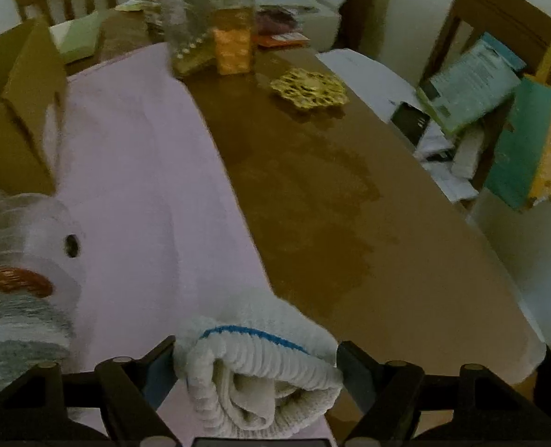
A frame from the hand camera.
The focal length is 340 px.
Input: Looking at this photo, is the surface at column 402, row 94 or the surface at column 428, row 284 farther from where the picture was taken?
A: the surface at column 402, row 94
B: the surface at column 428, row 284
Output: A
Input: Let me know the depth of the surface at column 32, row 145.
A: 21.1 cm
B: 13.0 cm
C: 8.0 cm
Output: A
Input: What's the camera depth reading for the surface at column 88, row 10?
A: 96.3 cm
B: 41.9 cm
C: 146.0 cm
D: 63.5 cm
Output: A
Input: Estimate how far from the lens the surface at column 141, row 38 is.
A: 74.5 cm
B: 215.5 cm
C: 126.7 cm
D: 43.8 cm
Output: D
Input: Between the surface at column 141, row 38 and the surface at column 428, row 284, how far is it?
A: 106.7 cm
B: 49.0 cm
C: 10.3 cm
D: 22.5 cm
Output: B
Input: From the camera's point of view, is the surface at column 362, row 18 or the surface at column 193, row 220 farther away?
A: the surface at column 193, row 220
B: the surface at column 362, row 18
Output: B
